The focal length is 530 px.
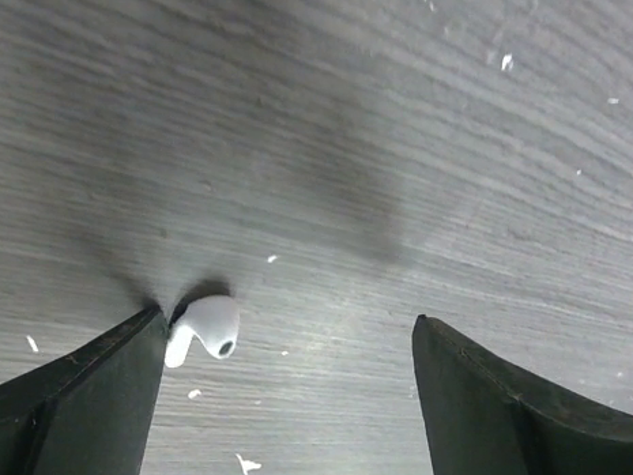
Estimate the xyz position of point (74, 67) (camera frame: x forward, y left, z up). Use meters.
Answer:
(0.095, 0.044, 0.031)

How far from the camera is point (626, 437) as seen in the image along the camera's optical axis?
0.063 m

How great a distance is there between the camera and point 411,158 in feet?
0.434

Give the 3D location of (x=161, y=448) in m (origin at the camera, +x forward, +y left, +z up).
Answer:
(0.197, 0.059, -0.080)

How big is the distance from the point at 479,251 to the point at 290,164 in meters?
0.072

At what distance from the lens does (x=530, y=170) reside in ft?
0.480

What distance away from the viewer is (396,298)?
17.0 centimetres

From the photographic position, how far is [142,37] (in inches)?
3.76

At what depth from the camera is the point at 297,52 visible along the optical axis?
106 millimetres

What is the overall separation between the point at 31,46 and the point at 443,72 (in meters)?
0.081

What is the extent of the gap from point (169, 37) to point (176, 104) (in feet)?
0.044

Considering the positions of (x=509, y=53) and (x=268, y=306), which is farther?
(x=268, y=306)

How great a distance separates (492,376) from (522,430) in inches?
0.71

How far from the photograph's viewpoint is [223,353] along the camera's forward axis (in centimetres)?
14.9

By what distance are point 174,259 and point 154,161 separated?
0.098 ft

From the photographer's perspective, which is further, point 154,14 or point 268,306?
point 268,306

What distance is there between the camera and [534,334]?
0.210 meters

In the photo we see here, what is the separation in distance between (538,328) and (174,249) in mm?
147

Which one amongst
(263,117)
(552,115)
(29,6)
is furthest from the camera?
(552,115)

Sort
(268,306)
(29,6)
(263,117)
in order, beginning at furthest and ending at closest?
1. (268,306)
2. (263,117)
3. (29,6)

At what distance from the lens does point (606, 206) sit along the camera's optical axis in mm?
166

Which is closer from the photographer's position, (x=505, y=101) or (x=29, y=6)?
(x=29, y=6)

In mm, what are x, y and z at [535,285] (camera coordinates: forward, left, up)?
(186, -76, -17)
